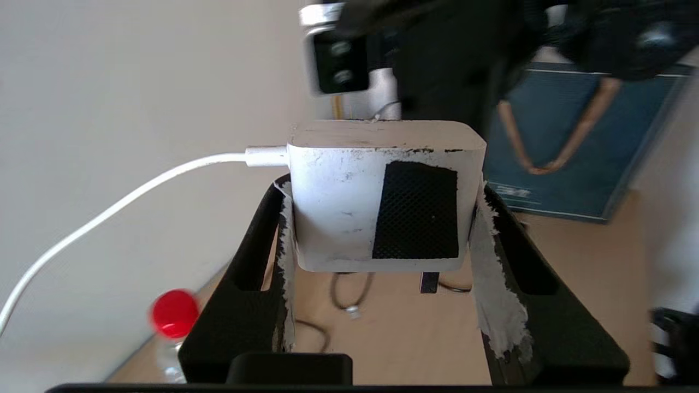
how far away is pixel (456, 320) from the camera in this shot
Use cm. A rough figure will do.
50 centimeters

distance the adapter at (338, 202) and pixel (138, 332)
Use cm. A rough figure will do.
46 centimeters

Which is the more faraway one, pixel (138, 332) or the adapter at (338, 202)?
Pixel (138, 332)

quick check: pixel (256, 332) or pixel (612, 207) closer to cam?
Pixel (256, 332)

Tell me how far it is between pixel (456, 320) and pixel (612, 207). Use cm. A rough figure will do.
34 centimeters

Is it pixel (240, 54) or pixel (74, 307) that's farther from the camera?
Pixel (240, 54)

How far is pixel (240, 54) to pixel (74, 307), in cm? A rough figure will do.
38 centimeters

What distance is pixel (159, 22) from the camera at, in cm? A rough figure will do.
40 centimeters

